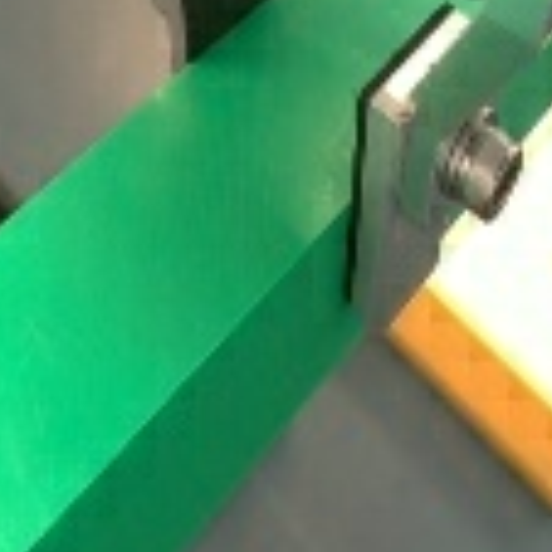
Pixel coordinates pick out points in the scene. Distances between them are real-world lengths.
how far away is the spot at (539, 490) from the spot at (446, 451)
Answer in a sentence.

The vector from the spot at (446, 451) to the spot at (539, 490) has a length of 4.7 cm.

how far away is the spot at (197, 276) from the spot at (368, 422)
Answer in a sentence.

The vector from the spot at (368, 422) to the spot at (197, 276) has a length of 27.4 cm.

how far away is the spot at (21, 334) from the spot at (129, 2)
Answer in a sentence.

The vector from the spot at (129, 2) to the spot at (21, 334) has a length of 44.8 cm.

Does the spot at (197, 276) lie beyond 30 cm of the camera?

Nope.

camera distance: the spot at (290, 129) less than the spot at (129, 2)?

Yep.

